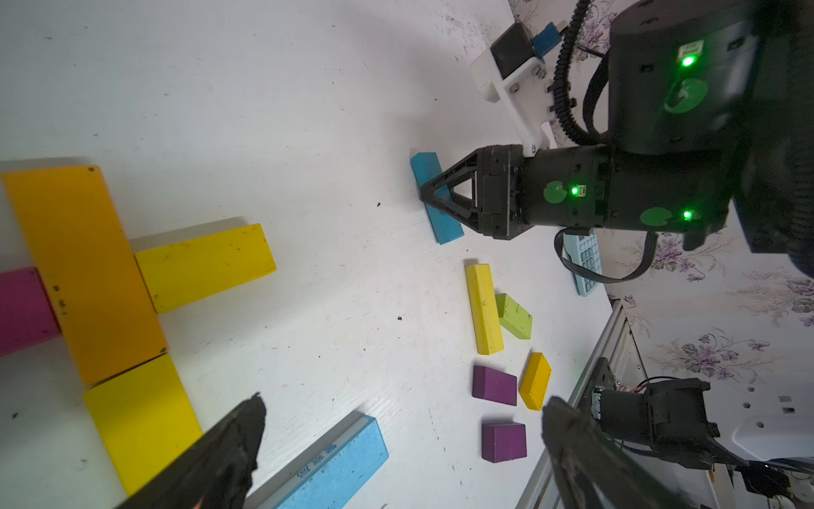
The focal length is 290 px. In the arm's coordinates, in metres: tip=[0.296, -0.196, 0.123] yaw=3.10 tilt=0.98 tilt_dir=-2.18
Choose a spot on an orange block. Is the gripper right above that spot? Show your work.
Orange block: at (83, 271)
Going straight down, the gripper lands at: (288, 381)
Error right in the image ~ -0.100 m
Error up in the image ~ 0.050 m
Image right, in the arm's axes = (cos(yaw), sin(yaw)) = (cos(3.10), sin(3.10)) = (-0.999, 0.042)
Image up, in the arm's axes = (-sin(yaw), cos(yaw)) = (-0.042, -0.999)
Move = error right * image right + error up * image up = -0.100 * (-0.999, 0.042) + 0.050 * (-0.042, -0.999) = (0.098, -0.054) m
Goal = tip + move = (0.296, -0.196) + (0.098, -0.054) = (0.394, -0.250) m
Length of the move = sqrt(0.098**2 + (-0.054)**2) = 0.112 m
Lined up (within 0.02 m)? 0.112 >= 0.02, so no
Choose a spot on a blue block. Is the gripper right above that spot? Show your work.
Blue block: at (337, 472)
Going straight down, the gripper lands at: (288, 381)
Error right in the image ~ 0.032 m
Error up in the image ~ -0.050 m
Image right, in the arm's axes = (cos(yaw), sin(yaw)) = (cos(3.10), sin(3.10)) = (-0.999, 0.042)
Image up, in the arm's axes = (-sin(yaw), cos(yaw)) = (-0.042, -0.999)
Move = error right * image right + error up * image up = 0.032 * (-0.999, 0.042) + (-0.050) * (-0.042, -0.999) = (-0.030, 0.051) m
Goal = tip + move = (0.296, -0.196) + (-0.030, 0.051) = (0.266, -0.145) m
Length of the move = sqrt((-0.030)**2 + 0.051**2) = 0.059 m
Lined up (within 0.02 m)? 0.059 >= 0.02, so no
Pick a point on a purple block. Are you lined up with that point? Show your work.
Purple block: at (501, 437)
Going straight down, the gripper lands at: (288, 381)
Error right in the image ~ 0.211 m
Error up in the image ~ -0.061 m
Image right, in the arm's axes = (cos(yaw), sin(yaw)) = (cos(3.10), sin(3.10)) = (-0.999, 0.042)
Image up, in the arm's axes = (-sin(yaw), cos(yaw)) = (-0.042, -0.999)
Move = error right * image right + error up * image up = 0.211 * (-0.999, 0.042) + (-0.061) * (-0.042, -0.999) = (-0.208, 0.070) m
Goal = tip + move = (0.296, -0.196) + (-0.208, 0.070) = (0.088, -0.126) m
Length of the move = sqrt((-0.208)**2 + 0.070**2) = 0.219 m
Lined up (within 0.02 m)? 0.219 >= 0.02, so no
